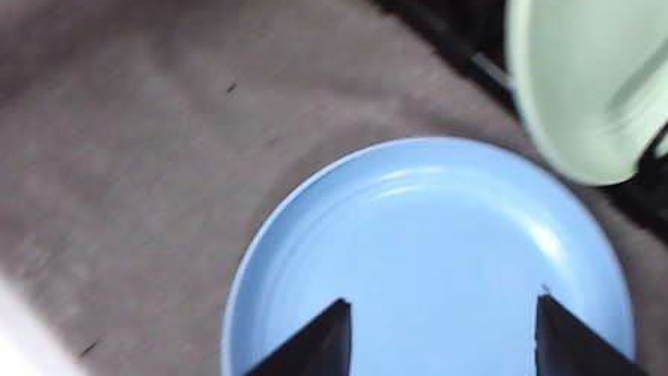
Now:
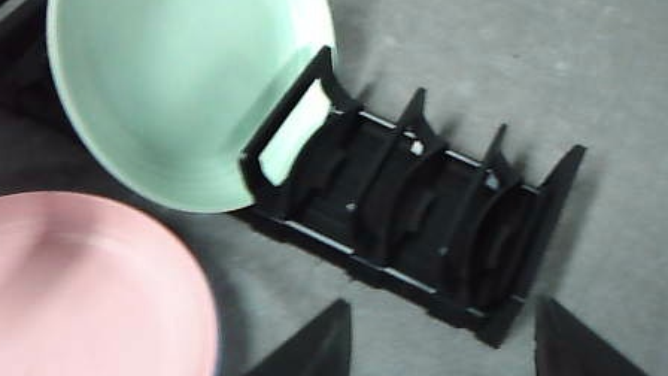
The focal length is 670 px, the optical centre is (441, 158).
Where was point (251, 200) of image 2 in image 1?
[628, 176]
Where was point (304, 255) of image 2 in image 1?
[663, 250]
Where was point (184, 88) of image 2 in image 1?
[597, 30]
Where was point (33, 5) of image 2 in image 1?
out of view
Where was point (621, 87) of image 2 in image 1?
out of view
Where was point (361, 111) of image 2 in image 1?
out of view
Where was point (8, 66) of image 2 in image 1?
out of view
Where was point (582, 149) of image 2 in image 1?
out of view
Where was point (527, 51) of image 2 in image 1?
out of view
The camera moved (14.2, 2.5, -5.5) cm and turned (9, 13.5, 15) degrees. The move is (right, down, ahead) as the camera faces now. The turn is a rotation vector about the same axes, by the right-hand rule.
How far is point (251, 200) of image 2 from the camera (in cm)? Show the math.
Match in image 1: (628, 176)
Lens distortion: small
With the camera's turn undone = (628, 176) rotated by (-9, -13.5, -15) degrees = (480, 251)
Disparity in x = 480 - 251 = 229 px
Pixels from centre = 480 - 441 = 39 px
Depth = (focal length * move right - pixels from centre * move ahead) / disparity = (670 * 14.2 - 39 * (-5.5)) / 229 = (9514 - (-214.5)) / 229 = 9728.5 / 229 = 42.5 cm
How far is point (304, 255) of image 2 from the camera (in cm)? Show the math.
Match in image 1: (663, 250)
Lens distortion: small
With the camera's turn undone = (663, 250) rotated by (-9, -13.5, -15) degrees = (532, 312)
Disparity in x = 532 - 304 = 228 px
Pixels from centre = 532 - 441 = 91 px
Depth = (focal length * move right - pixels from centre * move ahead) / disparity = (670 * 14.2 - 91 * (-5.5)) / 228 = (9514 - (-500.5)) / 228 = 10014.5 / 228 = 43.9 cm
